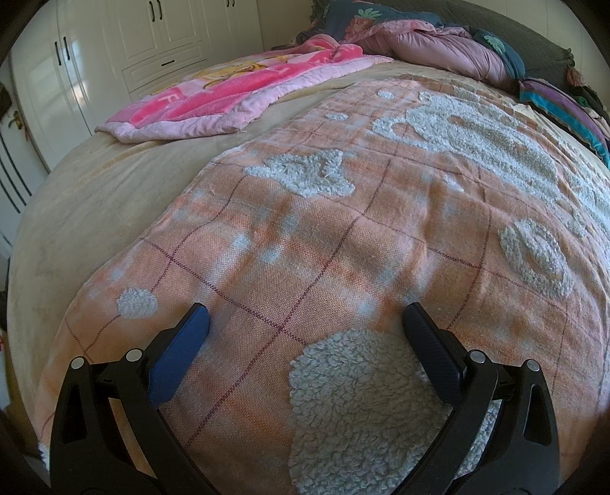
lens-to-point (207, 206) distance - 14.2 cm.
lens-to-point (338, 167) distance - 15.6 cm.
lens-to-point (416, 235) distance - 11.3 cm.
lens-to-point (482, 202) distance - 12.3 cm.
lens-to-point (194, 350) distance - 8.0 cm.
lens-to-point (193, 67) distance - 142.9 cm.
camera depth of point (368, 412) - 6.5 cm.
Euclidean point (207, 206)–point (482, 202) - 18.4 cm.
